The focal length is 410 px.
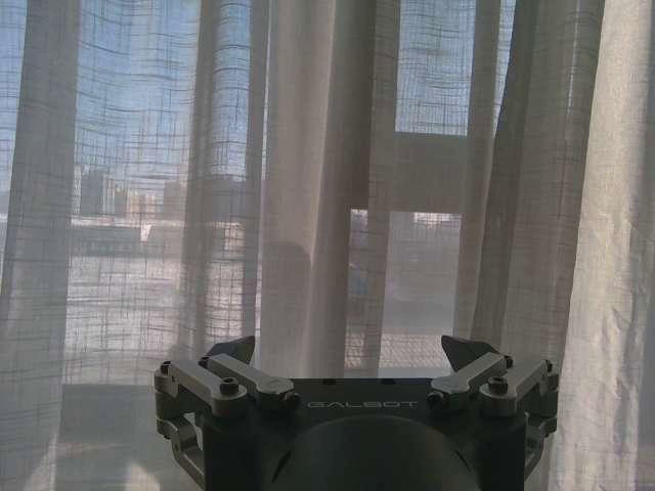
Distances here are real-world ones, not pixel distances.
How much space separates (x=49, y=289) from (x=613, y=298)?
673 mm

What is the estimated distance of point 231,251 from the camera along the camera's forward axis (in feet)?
1.41

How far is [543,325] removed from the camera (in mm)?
467

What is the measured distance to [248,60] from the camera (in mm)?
413

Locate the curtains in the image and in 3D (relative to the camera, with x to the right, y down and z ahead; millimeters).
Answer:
[306,184], at (-28, -82, 499)

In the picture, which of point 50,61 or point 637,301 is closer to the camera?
point 50,61

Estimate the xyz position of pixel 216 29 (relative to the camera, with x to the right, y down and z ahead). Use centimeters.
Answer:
(-12.0, -23.6, 42.7)

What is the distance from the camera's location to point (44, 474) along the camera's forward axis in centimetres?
44.5

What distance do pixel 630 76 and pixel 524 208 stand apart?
0.23 m

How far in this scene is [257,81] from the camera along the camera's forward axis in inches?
16.59

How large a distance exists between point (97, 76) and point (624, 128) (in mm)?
641

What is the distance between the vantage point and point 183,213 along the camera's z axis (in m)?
0.48

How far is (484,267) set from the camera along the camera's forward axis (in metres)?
0.47

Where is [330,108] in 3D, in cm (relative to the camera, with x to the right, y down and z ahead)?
(0.1, -16.6, 47.2)

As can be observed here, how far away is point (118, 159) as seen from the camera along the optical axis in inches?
18.57

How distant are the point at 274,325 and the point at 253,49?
303 mm

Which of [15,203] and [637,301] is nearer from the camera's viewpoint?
[15,203]
